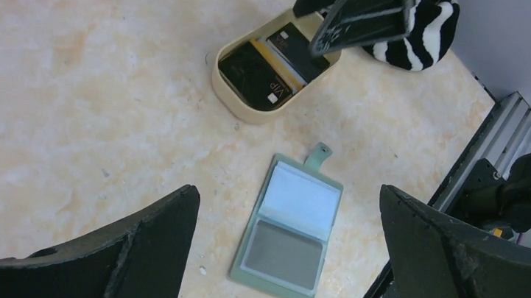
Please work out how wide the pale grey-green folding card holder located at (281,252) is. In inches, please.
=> 4.0 in.
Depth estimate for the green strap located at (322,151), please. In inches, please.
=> 16.0 in.
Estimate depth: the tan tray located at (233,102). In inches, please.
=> 14.9 in.
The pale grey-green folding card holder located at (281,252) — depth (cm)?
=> 36.7 cm.
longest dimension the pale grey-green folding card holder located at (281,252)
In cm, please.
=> 18.5 cm.
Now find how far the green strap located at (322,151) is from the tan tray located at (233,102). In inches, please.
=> 5.0 in.
